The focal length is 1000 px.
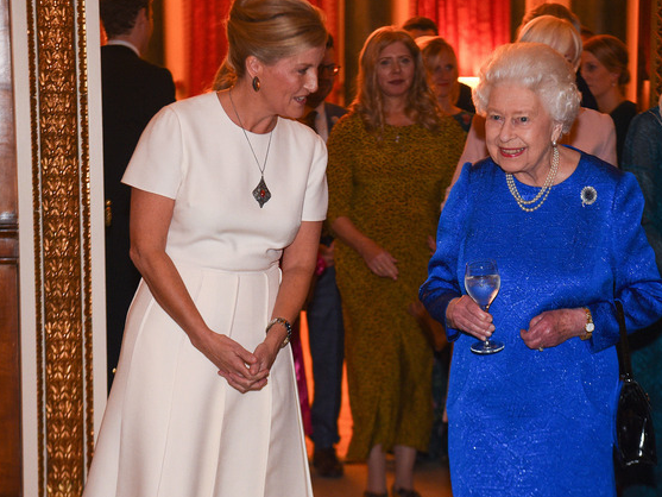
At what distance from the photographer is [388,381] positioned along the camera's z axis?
4.21 metres

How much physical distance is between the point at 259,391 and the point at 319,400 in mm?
2400

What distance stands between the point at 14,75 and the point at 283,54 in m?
1.51

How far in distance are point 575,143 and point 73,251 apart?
1947 millimetres

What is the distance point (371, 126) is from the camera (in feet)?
13.8

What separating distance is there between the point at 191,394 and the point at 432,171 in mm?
1914

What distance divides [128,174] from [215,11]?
5011 mm

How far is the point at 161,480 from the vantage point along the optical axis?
2586 mm

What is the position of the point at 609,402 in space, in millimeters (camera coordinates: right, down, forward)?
(722, 400, 2559)

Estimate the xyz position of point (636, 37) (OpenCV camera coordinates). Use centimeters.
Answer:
(161, -111, 519)

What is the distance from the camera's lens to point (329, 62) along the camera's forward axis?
4845mm

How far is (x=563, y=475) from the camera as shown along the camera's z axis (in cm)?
248

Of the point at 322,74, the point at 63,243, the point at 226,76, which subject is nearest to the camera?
the point at 226,76

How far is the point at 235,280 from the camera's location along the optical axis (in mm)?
2661

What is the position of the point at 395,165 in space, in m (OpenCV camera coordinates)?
(0.27, -0.35, 4.19)

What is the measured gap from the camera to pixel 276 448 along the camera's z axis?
8.83ft

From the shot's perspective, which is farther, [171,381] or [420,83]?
[420,83]

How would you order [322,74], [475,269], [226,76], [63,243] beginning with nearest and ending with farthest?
[475,269] → [226,76] → [63,243] → [322,74]

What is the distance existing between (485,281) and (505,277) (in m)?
0.20

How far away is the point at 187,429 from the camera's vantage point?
8.52 feet

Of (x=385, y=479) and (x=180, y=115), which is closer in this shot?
(x=180, y=115)

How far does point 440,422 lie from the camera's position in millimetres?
5213

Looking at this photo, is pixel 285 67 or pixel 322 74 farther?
pixel 322 74
